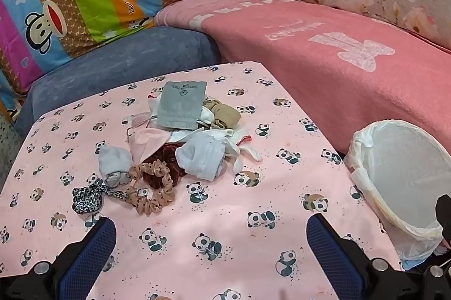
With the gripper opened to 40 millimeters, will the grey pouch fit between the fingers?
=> no
